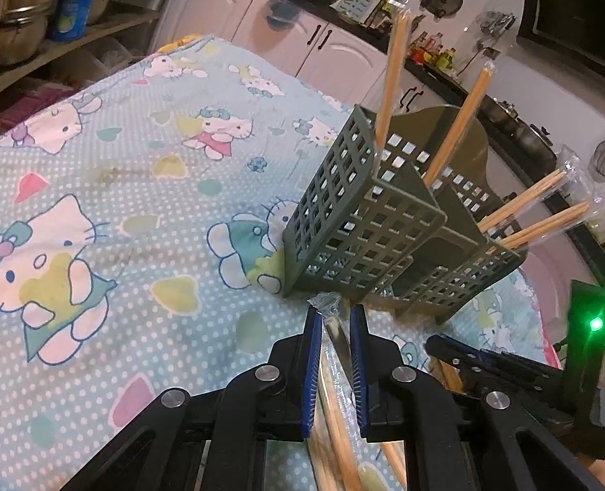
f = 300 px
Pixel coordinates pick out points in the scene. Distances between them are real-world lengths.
Work out how far the spot at <347, 301> is from the spot at <181, 288>.
=> 12.7 cm
Say which is nearer to the lens: the spot at <347, 301> or the spot at <181, 288>.
=> The spot at <181, 288>
Who's farther from the camera here, the spot at <323, 403> or the spot at <471, 411>?
=> The spot at <323, 403>
From the viewpoint of this shot, is the spot at <126, 265> under 9 cm away?
=> No
